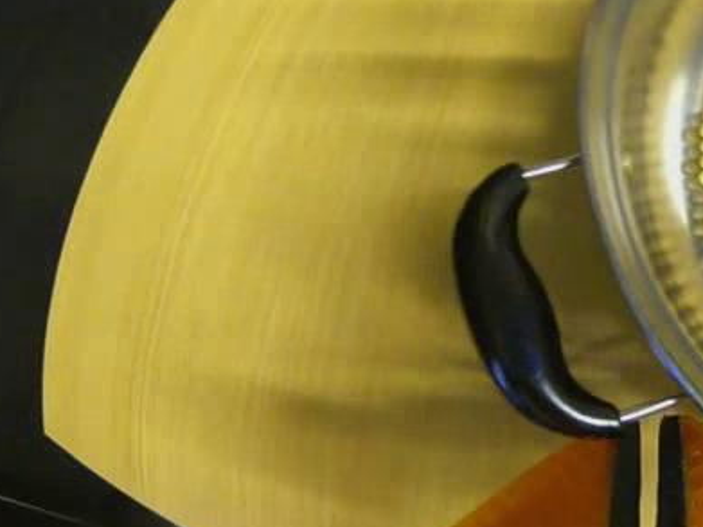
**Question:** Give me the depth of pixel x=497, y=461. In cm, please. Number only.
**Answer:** 19.6

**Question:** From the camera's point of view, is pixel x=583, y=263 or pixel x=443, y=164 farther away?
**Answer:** pixel x=443, y=164

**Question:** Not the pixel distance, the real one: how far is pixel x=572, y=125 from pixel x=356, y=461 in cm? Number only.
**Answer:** 17.2

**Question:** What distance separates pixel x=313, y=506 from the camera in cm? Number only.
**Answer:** 22.1

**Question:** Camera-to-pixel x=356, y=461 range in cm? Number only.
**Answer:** 21.7

